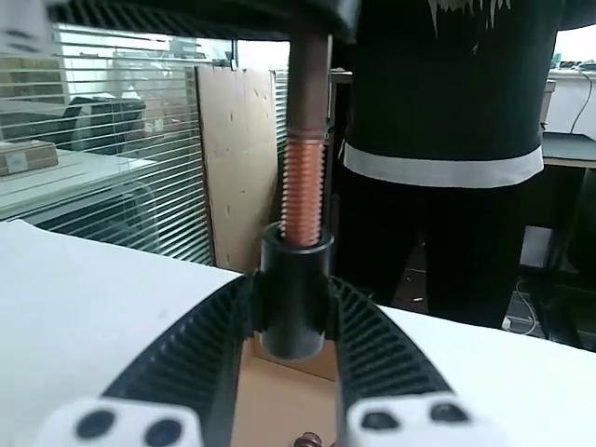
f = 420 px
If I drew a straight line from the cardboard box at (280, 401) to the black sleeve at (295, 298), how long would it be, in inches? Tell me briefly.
Around 10.9 inches, point to point.
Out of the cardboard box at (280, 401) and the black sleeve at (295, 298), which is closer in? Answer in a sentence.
The black sleeve is closer.
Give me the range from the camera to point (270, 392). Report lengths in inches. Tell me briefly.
Roughly 14.9 inches from the viewpoint.
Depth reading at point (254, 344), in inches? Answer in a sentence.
That's 16.7 inches.
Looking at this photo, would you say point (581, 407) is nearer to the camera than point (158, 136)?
yep
